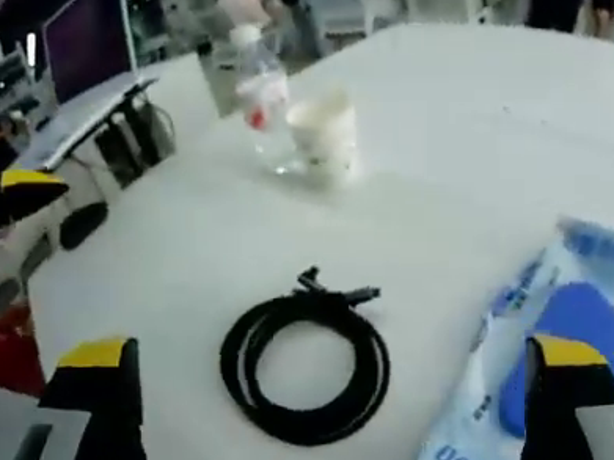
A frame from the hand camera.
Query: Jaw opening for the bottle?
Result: 53 mm.
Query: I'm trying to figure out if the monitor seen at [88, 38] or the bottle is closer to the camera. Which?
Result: The bottle.
